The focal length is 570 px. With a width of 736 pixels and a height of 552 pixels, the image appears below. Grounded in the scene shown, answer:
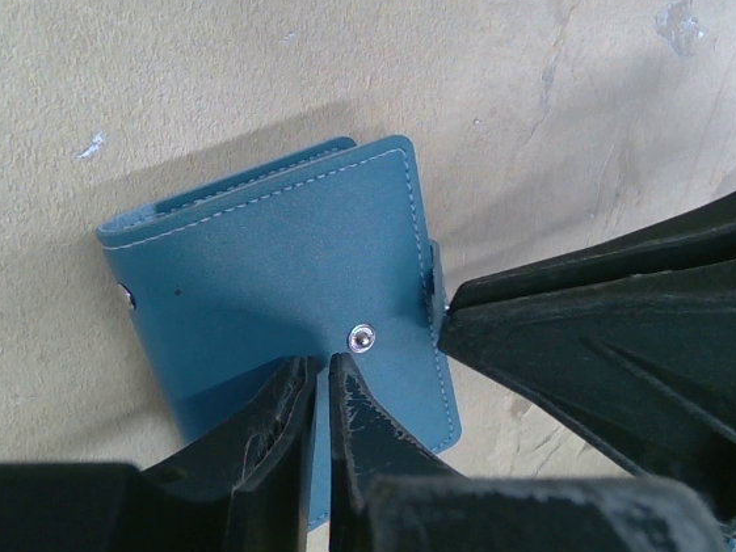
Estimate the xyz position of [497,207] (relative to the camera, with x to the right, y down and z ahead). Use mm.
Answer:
(46, -24, 202)

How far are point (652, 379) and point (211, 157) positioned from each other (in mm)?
118

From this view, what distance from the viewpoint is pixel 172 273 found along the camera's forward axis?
127mm

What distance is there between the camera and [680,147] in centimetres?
26.1

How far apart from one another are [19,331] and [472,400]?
161mm

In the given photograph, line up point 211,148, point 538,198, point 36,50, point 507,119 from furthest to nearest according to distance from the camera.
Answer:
point 538,198
point 507,119
point 211,148
point 36,50

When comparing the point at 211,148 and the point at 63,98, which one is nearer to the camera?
the point at 63,98

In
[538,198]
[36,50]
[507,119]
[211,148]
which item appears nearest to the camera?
[36,50]

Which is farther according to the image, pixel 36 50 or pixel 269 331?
pixel 269 331

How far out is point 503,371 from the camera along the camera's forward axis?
0.148 m

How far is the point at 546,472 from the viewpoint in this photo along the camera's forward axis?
271 millimetres

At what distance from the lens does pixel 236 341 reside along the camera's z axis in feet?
0.457

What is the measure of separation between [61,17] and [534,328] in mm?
125

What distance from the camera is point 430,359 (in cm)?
17.0

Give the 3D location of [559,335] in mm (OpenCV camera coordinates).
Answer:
(46, 14, 137)

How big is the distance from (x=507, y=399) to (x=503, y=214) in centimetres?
8.1

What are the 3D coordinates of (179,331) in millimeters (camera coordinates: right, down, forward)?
(-45, 13, 132)

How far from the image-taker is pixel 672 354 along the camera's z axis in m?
0.129

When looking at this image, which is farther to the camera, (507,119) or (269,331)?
(507,119)

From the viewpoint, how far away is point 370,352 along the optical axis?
159 millimetres

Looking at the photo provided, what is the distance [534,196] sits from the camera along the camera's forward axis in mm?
212

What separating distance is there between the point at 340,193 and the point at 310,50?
3.9cm

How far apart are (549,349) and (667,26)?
170 mm
